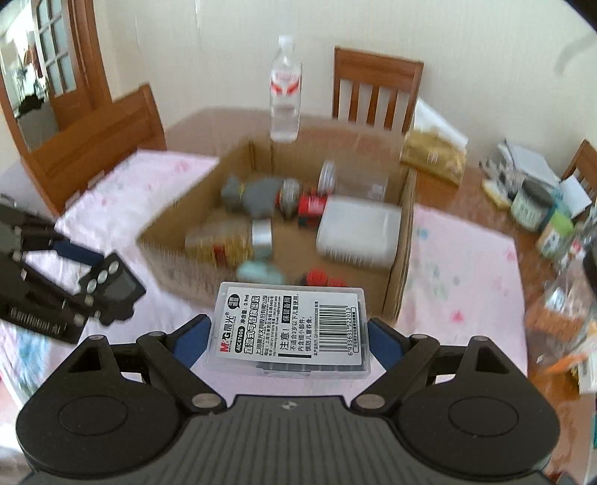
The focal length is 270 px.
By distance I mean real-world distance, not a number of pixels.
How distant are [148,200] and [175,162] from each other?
0.387 feet

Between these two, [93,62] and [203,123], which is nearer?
[203,123]

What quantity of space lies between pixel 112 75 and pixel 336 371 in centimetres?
220.8

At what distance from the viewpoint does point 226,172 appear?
1.196ft

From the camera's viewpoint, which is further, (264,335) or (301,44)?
(301,44)

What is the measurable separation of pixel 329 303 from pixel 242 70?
4.720 ft

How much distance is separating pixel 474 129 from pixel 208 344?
1378 millimetres

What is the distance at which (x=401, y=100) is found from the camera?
99.7 cm

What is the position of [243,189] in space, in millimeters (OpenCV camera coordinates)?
(-57, -83, 337)

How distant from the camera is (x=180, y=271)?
0.808 ft

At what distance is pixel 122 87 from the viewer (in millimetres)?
1444

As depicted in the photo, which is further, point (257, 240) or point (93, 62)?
point (93, 62)

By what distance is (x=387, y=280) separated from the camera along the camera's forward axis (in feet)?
0.930

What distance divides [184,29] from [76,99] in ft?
3.667

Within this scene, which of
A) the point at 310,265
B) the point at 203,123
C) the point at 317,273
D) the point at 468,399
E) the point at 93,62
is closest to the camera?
the point at 468,399

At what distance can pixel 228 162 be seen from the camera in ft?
1.184

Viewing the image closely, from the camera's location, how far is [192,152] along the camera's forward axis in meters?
0.522

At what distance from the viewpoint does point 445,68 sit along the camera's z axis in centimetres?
83.5

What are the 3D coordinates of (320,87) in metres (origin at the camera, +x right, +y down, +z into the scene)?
(0.148, -0.791, 1.129)

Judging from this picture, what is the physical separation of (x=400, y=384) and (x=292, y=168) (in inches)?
15.09

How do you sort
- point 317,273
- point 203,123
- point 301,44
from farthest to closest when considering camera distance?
point 301,44, point 203,123, point 317,273

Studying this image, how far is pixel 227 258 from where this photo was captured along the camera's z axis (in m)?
0.282

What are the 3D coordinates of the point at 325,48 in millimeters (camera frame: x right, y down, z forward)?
(162, -920, 973)
